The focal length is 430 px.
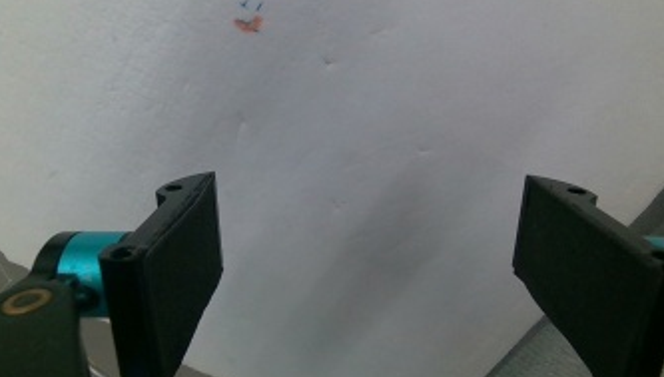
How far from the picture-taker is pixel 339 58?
0.478 ft

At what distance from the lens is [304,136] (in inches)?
6.05

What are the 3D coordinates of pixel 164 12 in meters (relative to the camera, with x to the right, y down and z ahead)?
(-0.058, -0.061, 0.148)

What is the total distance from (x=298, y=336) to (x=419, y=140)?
0.300 feet

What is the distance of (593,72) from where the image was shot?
139 millimetres

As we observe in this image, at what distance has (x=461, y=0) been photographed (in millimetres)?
138

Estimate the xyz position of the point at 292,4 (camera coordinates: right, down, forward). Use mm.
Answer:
(-13, -61, 143)

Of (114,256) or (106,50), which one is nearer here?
(114,256)

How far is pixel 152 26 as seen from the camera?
0.149 meters

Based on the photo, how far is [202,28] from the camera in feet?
0.485

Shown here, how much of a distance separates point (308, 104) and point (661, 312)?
11.3 cm

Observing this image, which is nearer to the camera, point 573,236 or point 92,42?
point 573,236

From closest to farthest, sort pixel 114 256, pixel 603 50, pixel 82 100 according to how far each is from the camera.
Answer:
pixel 114 256 < pixel 603 50 < pixel 82 100

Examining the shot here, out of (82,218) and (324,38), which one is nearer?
(324,38)

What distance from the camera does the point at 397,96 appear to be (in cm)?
14.7

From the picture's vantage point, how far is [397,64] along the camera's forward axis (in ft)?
0.474

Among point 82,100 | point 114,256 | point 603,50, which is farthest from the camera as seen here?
point 82,100

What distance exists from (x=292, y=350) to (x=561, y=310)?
11.5cm

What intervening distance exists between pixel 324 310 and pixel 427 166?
2.72 inches

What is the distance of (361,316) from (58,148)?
0.134 m

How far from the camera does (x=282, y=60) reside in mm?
148

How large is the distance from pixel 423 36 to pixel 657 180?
93 millimetres

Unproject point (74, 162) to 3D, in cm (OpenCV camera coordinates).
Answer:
(-9.9, -1.0, 16.5)
